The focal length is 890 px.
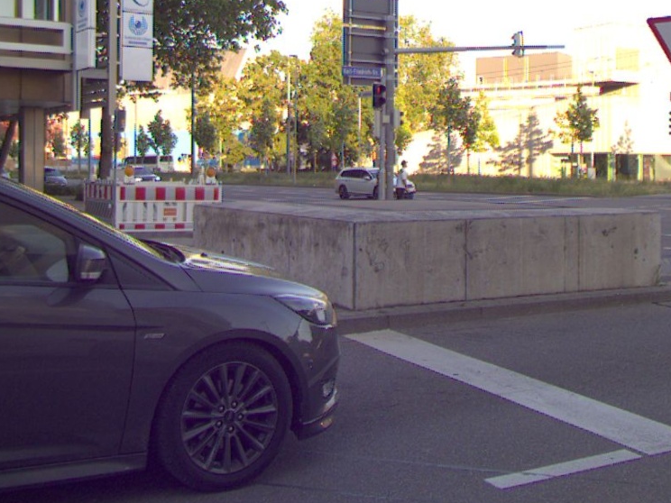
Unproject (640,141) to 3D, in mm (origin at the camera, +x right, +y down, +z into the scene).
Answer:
(27108, -9424, 78731)

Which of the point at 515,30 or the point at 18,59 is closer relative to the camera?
the point at 18,59

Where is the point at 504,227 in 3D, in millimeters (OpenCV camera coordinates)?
(1609, -232, 8528)

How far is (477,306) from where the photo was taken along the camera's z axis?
26.4ft

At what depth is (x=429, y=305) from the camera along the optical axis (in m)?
7.82

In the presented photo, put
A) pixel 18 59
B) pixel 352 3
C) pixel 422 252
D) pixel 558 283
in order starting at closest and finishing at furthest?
pixel 422 252
pixel 558 283
pixel 18 59
pixel 352 3

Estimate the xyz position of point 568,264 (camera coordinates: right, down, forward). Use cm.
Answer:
(234, 11, 903)

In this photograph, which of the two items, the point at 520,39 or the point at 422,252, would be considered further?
the point at 520,39

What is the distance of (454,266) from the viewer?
8.27m

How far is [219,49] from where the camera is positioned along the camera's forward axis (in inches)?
1887

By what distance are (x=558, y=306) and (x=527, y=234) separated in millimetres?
740

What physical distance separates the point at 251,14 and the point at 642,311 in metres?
27.3

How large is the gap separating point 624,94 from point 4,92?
63579 mm

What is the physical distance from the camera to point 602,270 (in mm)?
9293

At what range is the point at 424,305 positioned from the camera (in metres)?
7.77

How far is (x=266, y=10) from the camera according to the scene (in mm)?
33626

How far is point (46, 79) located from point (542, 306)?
66.4 feet

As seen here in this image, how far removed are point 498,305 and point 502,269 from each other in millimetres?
528

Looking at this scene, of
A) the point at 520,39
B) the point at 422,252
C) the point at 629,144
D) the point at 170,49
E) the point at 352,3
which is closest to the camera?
the point at 422,252

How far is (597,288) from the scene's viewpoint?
8913 millimetres

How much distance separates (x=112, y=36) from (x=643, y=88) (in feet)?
205

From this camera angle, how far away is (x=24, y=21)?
80.6 ft

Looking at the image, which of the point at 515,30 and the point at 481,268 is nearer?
the point at 481,268
